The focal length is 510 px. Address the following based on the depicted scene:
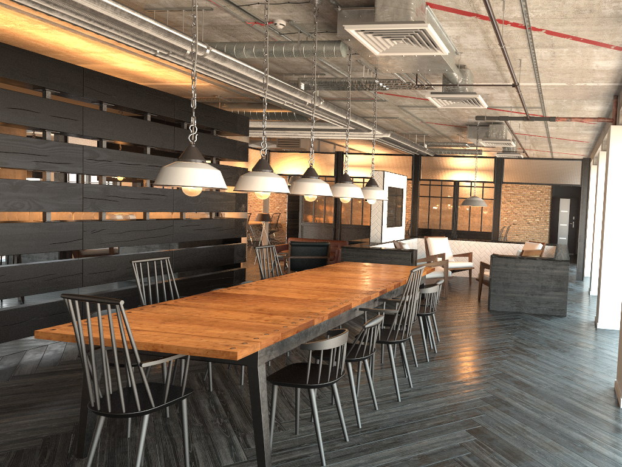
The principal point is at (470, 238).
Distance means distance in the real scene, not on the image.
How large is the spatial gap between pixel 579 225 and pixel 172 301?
916cm

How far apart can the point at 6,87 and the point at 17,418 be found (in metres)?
4.78

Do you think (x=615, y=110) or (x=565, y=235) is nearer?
(x=615, y=110)

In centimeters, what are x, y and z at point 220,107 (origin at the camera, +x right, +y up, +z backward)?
(-398, 207, -799)

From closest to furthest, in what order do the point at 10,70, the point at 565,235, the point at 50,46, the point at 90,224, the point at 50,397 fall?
the point at 50,397
the point at 10,70
the point at 90,224
the point at 50,46
the point at 565,235

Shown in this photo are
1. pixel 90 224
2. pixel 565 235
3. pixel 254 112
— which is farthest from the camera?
pixel 565 235

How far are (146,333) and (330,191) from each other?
70.7 inches

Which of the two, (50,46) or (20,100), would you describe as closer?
(20,100)

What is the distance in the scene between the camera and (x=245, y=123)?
766 centimetres

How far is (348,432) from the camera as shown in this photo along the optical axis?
3344mm

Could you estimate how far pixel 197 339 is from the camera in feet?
8.39

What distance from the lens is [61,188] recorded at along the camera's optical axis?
193 inches

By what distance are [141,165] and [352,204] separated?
7.65 meters

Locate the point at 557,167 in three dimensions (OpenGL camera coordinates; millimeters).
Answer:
(1941, 1606, -11429)

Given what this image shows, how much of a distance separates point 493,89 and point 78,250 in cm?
505

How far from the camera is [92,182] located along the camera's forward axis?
14.9 metres

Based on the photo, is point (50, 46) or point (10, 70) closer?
point (10, 70)

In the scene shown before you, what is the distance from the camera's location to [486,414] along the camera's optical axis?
373 centimetres

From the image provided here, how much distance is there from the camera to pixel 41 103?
4.68 meters

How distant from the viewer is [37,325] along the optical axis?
4.77 metres

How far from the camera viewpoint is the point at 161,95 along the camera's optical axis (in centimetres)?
604

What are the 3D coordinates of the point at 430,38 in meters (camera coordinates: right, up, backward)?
(-0.30, 1.45, -3.67)

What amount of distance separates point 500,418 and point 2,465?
291 centimetres
